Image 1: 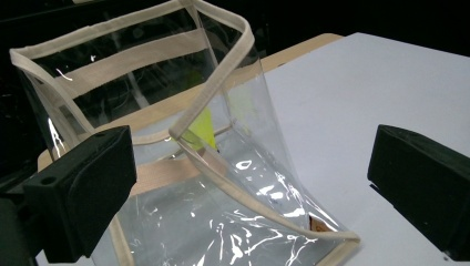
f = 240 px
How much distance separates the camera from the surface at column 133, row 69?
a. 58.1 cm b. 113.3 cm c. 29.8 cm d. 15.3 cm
c. 29.8 cm
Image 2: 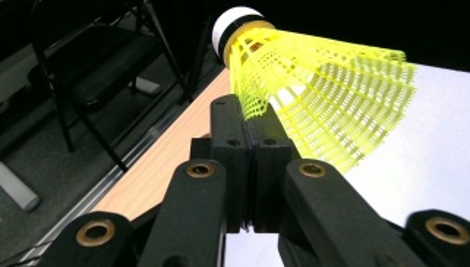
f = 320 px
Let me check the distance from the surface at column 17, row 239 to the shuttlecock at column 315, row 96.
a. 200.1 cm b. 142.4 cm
b. 142.4 cm
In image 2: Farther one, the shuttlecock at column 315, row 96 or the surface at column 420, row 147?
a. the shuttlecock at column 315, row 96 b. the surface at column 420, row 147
b. the surface at column 420, row 147
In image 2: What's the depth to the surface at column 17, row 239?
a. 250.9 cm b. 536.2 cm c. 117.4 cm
c. 117.4 cm
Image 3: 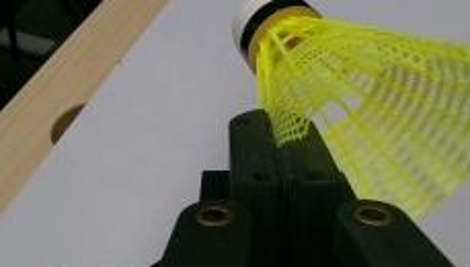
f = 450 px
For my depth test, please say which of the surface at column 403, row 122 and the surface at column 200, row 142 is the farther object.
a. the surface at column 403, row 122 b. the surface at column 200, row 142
b. the surface at column 200, row 142
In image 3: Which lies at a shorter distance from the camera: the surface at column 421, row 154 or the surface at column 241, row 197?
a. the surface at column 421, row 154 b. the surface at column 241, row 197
b. the surface at column 241, row 197
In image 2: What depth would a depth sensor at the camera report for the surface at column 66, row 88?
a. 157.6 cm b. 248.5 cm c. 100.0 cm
c. 100.0 cm
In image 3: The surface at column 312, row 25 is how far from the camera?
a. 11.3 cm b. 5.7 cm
a. 11.3 cm
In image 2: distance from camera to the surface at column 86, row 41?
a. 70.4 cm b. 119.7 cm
b. 119.7 cm
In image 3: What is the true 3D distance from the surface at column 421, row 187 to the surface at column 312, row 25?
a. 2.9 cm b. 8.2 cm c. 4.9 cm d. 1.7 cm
c. 4.9 cm
